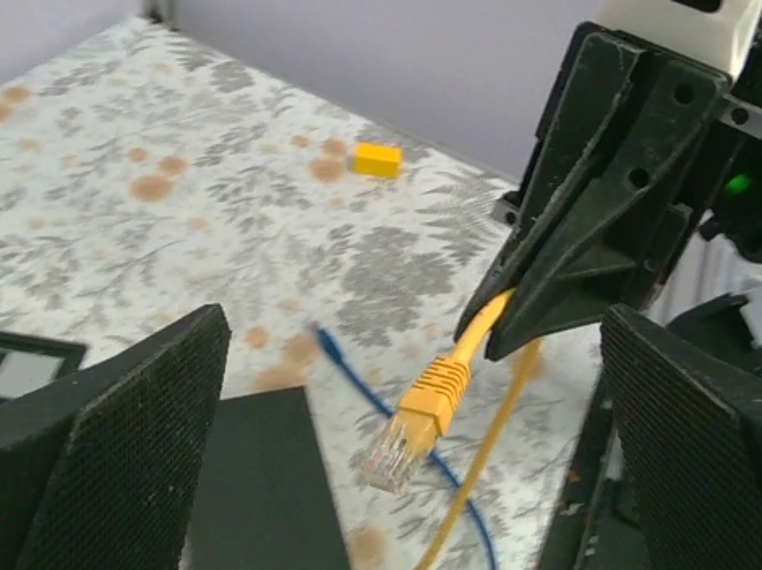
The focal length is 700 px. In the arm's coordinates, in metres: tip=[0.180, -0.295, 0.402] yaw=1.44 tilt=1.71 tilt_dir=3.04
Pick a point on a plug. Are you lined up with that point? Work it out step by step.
Plug: pixel (419, 431)
Spot straight below the gripper: (381, 431)
Gap right in the picture ≈ 0.009 m
Gap up in the picture ≈ 0.000 m
Picture right, in the arm's axes = (cos(yaw), sin(yaw)) = (cos(1.44), sin(1.44)) = (0.130, 0.991)
Picture up, in the arm's axes = (-sin(yaw), cos(yaw)) = (-0.991, 0.130)
Move = gap right × picture right + gap up × picture up = 0.009 × (0.130, 0.991) + 0.000 × (-0.991, 0.130) = (0.001, 0.009) m
New position = tip + move = (0.180, -0.295) + (0.001, 0.009) = (0.181, -0.286) m
Length of the move = √(0.001² + 0.009²) = 0.009 m
Lined up (within 0.02 m)? 0.009 < 0.02, so yes
